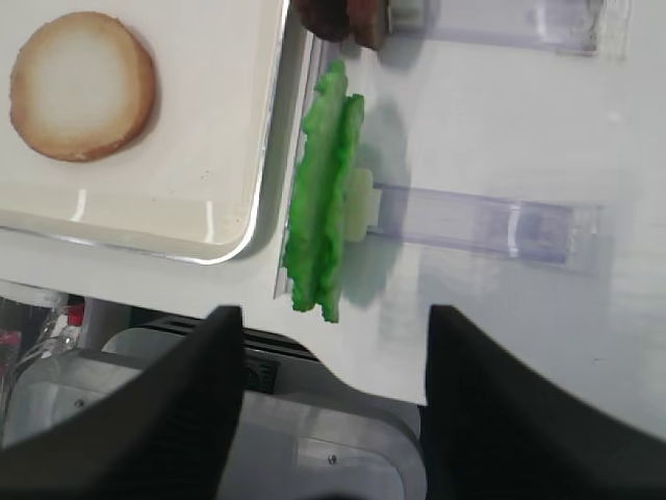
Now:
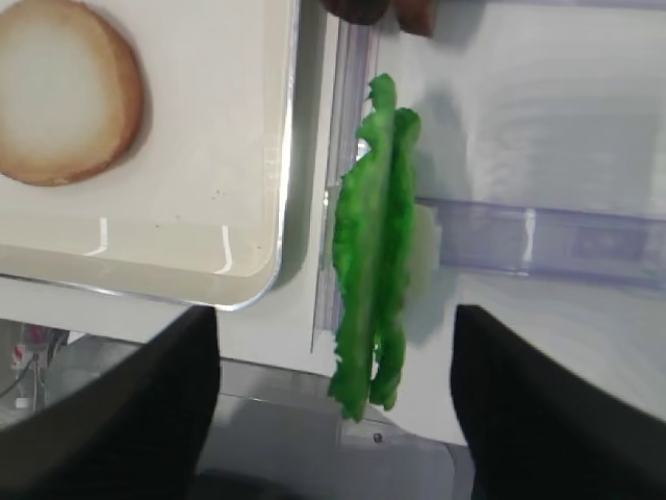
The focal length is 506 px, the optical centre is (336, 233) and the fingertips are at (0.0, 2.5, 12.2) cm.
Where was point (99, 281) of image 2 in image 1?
[97, 239]
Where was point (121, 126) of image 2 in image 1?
[135, 113]
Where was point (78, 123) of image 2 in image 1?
[101, 109]
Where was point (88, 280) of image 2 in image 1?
[86, 237]
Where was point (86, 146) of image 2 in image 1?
[105, 127]
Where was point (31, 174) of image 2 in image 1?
[56, 149]
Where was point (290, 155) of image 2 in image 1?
[267, 140]
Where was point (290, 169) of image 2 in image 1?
[266, 152]
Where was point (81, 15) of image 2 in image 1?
[115, 27]
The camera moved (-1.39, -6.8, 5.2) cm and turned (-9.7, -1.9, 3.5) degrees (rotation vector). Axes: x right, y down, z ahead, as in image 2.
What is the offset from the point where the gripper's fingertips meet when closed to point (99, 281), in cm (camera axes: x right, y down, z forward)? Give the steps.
Same point in image 1: (97, 239)
Lens distortion: small
With the camera's turn undone = (97, 239) rotated by (9.7, 1.9, -3.5) degrees = (113, 167)
Disparity in y = 167 - 281 = -114 px
Pixels from centre = 167 - 233 = -66 px
Depth = (focal length * move down - pixels from centre * move ahead) / disparity = (506 * (-6.8) - (-66) * 5.2) / (-114) = (-3440.8 - (-343.2)) / (-114) = -3097.6 / (-114) = 27.2 cm
Right of the camera = (x - centre x) * depth / focal length = (99 - 336) * 27.2 / 506 = -12.7 cm
Down from the camera = (y - centre y) * depth / focal length = (281 - 233) * 27.2 / 506 = 2.6 cm
From the fingertips = (right, down, depth) - fingertips = (-12.7, 2.6, 27.2) - (0.0, 2.5, 12.2) = (-12.7, 0.1, 15.0) cm
Would the fingertips close on that exact spot? no
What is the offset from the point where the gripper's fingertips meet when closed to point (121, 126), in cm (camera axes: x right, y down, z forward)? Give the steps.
Same point in image 1: (135, 113)
Lens distortion: small
With the camera's turn undone = (135, 113) rotated by (9.7, 1.9, -3.5) degrees = (134, 33)
Disparity in y = 33 - 126 = -93 px
Pixels from centre = 33 - 233 = -200 px
Depth = (focal length * move down - pixels from centre * move ahead) / disparity = (506 * (-6.8) - (-200) * 5.2) / (-93) = (-3440.8 - (-1040)) / (-93) = -2400.8 / (-93) = 25.8 cm
Right of the camera ~ -10.8 cm
Down from the camera ~ -5.4 cm
From the fingertips = (right, down, depth) - fingertips = (-10.8, -5.4, 25.8) - (0.0, 2.5, 12.2) = (-10.8, -7.9, 13.6) cm
Would the fingertips close on that exact spot? no
